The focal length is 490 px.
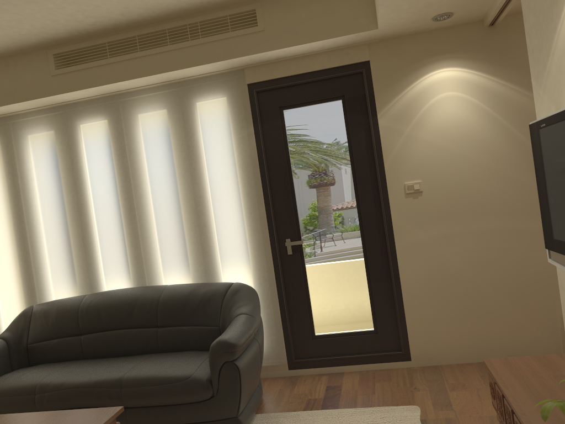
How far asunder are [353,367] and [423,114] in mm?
2107

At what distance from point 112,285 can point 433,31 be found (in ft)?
11.2

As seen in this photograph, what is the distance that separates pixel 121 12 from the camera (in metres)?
3.60

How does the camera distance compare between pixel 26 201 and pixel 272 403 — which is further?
pixel 26 201

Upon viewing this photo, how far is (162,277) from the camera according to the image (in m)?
4.27

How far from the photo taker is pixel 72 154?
437cm

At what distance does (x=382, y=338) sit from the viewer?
13.0 feet

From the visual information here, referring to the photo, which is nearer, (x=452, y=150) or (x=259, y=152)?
(x=452, y=150)

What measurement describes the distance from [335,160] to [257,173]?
0.65 m

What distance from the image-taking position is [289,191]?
13.3 ft

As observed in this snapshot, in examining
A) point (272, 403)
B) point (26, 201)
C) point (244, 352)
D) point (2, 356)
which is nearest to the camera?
point (244, 352)

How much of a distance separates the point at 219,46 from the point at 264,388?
8.90 ft

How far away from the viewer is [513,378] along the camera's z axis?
2.27 meters

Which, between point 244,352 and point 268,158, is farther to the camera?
point 268,158

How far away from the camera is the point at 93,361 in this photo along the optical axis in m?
3.72

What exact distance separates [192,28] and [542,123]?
262cm

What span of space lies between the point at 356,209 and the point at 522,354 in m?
1.68

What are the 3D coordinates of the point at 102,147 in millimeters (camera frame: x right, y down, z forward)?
(-1583, -571, 4312)

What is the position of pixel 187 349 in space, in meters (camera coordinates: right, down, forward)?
(-0.73, 1.06, 3.77)

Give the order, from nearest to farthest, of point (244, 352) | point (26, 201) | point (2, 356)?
1. point (244, 352)
2. point (2, 356)
3. point (26, 201)

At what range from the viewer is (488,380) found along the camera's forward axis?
347 centimetres

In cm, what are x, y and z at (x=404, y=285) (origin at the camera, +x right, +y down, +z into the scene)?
(97, 59, 390)

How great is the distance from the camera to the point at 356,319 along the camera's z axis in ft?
13.3
